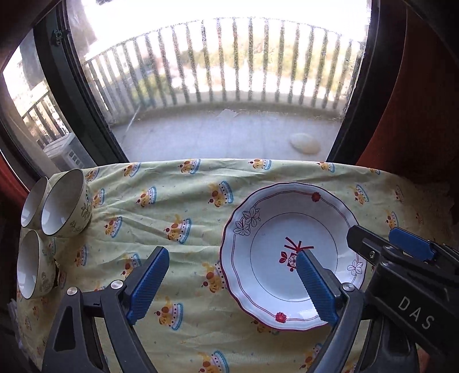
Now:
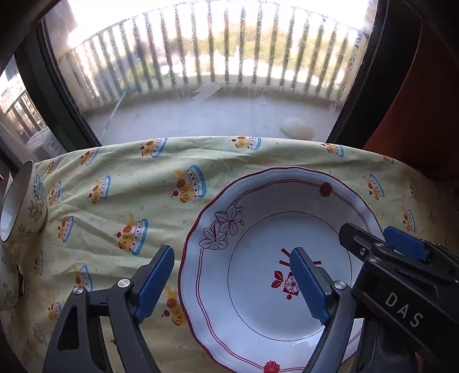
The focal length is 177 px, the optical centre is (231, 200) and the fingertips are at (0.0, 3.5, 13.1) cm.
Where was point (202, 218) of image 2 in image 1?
[235, 215]
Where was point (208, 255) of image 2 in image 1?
[238, 238]
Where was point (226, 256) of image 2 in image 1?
[249, 240]
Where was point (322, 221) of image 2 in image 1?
[314, 219]
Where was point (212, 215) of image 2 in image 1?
[240, 213]
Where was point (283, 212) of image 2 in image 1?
[286, 212]
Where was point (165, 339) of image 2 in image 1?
[203, 304]
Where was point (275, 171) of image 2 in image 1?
[281, 185]
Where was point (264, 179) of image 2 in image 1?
[273, 190]
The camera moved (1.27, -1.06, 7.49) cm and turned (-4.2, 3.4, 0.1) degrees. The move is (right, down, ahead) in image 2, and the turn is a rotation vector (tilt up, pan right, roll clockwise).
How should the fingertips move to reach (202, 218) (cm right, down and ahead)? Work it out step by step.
Match in image 1: (235, 215)
Lens distortion: small
Corrected for the turn = (235, 215) rotated by (4.2, -3.4, -0.1) degrees = (225, 202)
Parallax in x = 225 − 202 = 23 px
Pixels from centre = 225 − 231 = -6 px
Depth = (focal length × move right − pixels from centre × move ahead) / parallax = (177 × 1.27 − (-6) × 7.49) / 23 = (224.79 − (-44.94)) / 23 = 269.73 / 23 = 11.7 cm
Right of the camera = (x − centre x) × depth / focal length = (202 − 231) × 11.7 / 177 = -1.9 cm
Down from the camera = (y − centre y) × depth / focal length = (218 − 200) × 11.7 / 177 = 1.2 cm
Offset = (right, down, depth) − fingertips = (-1.9, 1.2, 11.7) − (0.0, 3.5, 13.1) = (-1.9, -2.3, -1.4) cm
Between the fingers? no
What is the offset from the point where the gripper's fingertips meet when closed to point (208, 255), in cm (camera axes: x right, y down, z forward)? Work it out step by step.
Match in image 1: (238, 238)
Lens distortion: small
Corrected for the turn = (238, 238) rotated by (4.2, -3.4, -0.1) degrees = (228, 225)
Parallax in y = 225 − 255 = -30 px
Pixels from centre = 225 − 200 = 25 px
Depth = (focal length × move down − pixels from centre × move ahead) / parallax = (177 × (-1.06) − 25 × 7.49) / (-30) = (-187.62 − 187.25) / (-30) = -374.87 / (-30) = 12.5 cm
Right of the camera = (x − centre x) × depth / focal length = (208 − 231) × 12.5 / 177 = -1.6 cm
Down from the camera = (y − centre y) × depth / focal length = (255 − 200) × 12.5 / 177 = 3.9 cm
Offset = (right, down, depth) − fingertips = (-1.6, 3.9, 12.5) − (0.0, 3.5, 13.1) = (-1.6, 0.4, -0.6) cm
Between the fingers? yes
